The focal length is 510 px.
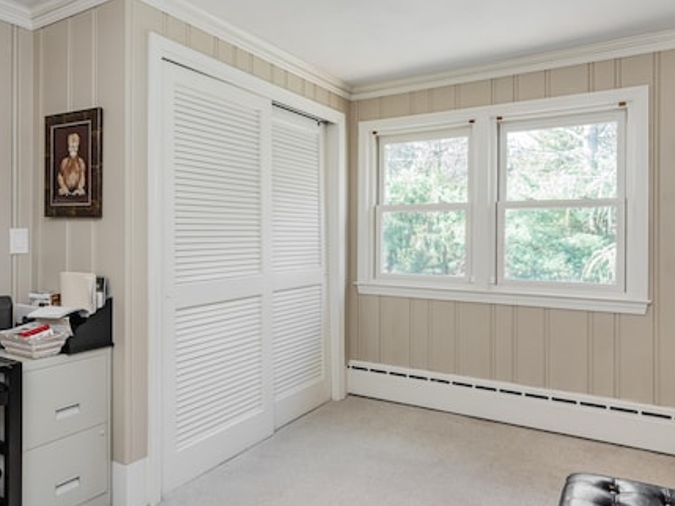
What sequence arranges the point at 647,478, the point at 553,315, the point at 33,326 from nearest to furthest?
the point at 33,326
the point at 647,478
the point at 553,315

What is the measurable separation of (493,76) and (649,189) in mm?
1227

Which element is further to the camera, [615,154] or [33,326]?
[615,154]

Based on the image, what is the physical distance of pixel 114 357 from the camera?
94.4 inches

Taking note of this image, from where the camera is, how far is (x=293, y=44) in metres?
3.13

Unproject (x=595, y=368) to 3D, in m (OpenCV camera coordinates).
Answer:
(1.62, 0.72, 3.23)

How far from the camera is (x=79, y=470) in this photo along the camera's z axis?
89.4 inches

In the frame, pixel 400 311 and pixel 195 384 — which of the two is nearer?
pixel 195 384

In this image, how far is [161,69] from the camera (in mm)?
2470

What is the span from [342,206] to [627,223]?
193 centimetres

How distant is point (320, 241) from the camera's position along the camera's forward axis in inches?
152

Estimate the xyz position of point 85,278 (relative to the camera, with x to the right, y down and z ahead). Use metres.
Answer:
(-1.15, 0.12, 2.37)

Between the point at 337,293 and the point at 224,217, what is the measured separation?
135 centimetres

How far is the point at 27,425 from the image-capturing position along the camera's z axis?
208 centimetres

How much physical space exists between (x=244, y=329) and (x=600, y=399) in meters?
2.24

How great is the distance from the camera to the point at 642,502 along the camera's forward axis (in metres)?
1.56

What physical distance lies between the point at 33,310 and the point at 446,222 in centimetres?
263

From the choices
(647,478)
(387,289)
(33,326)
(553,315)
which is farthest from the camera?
(387,289)

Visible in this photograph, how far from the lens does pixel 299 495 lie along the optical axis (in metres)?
2.57

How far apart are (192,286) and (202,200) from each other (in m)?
0.46

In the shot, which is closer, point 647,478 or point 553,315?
point 647,478

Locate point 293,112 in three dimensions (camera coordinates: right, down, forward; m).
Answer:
(-0.31, -0.98, 3.54)

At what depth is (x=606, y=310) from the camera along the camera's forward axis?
3176 millimetres
